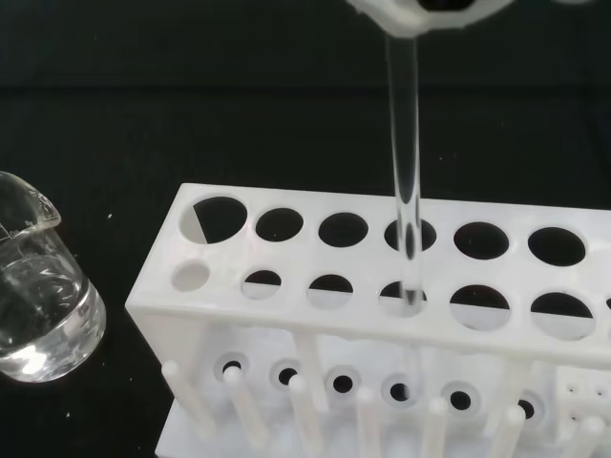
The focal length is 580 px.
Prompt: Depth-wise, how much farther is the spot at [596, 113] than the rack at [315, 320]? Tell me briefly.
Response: The gap is 7.4 in.

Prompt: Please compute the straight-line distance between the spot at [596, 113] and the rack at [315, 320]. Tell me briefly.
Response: I'd say 11.6 in.

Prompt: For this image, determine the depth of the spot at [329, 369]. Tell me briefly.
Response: About 11.8 in.

